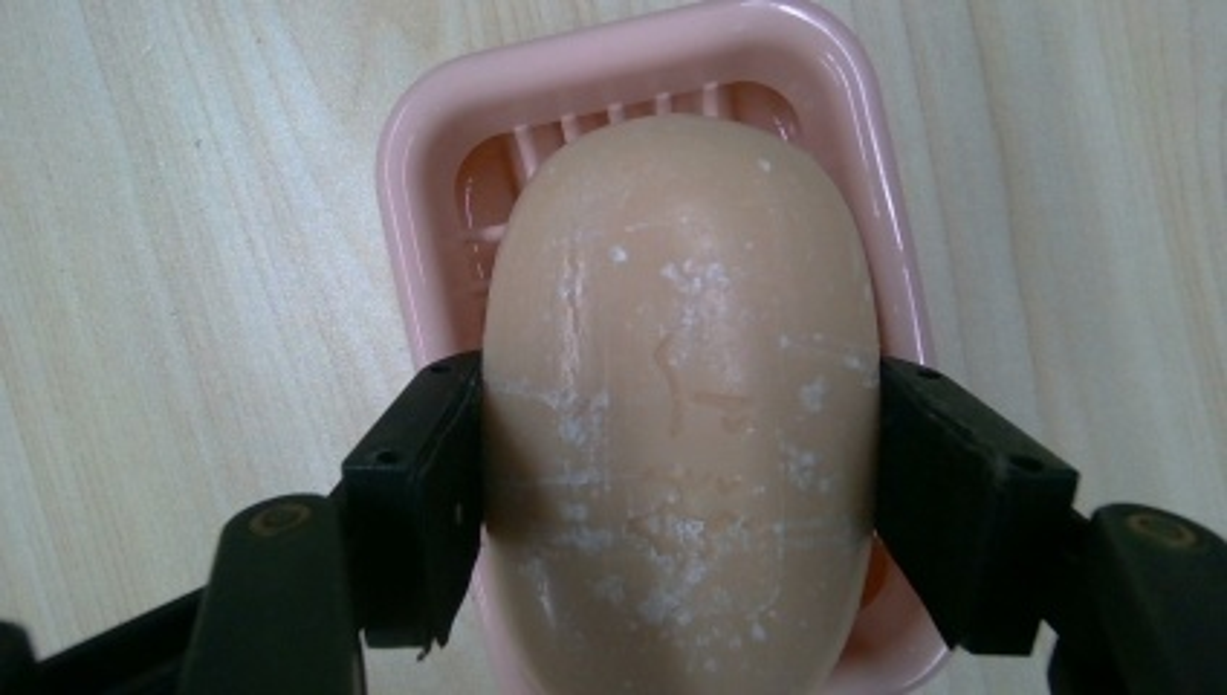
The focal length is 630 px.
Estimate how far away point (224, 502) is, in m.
0.139
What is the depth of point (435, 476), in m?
0.066
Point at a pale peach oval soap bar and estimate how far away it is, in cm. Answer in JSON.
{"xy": [684, 322], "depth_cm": 6.9}
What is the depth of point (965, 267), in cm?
13.7
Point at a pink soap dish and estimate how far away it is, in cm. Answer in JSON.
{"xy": [750, 62], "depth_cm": 10.4}
